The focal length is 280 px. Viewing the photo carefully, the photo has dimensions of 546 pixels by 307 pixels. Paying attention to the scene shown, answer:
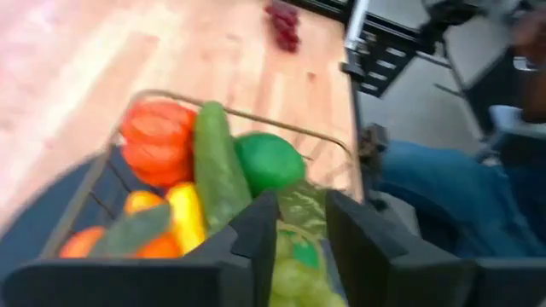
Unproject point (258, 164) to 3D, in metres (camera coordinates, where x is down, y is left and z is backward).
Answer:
(0.007, 0.015, -0.244)

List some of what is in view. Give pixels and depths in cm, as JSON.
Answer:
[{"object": "green fruit", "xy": [269, 160], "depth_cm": 24.9}, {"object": "cucumber", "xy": [216, 162], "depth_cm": 21.4}, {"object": "orange pepper", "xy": [155, 136], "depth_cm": 21.7}]

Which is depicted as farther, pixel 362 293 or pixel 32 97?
pixel 32 97

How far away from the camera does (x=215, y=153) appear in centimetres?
21.7

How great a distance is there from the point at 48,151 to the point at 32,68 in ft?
0.47

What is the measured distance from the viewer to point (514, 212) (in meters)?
0.67

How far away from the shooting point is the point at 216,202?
20.4cm

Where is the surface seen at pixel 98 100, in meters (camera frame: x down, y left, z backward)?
(-0.078, 0.247, -0.383)

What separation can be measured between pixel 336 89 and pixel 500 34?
4.69m

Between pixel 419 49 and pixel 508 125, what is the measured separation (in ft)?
0.99

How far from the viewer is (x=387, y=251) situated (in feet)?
0.20

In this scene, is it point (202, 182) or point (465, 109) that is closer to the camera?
point (202, 182)

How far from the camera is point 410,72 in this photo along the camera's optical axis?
2440 mm

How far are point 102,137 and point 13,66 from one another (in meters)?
0.17

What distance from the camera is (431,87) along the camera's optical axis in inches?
94.38

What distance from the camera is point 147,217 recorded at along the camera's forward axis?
17.3 cm

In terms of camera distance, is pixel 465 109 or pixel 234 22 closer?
pixel 234 22

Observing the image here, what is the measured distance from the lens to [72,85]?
382 mm
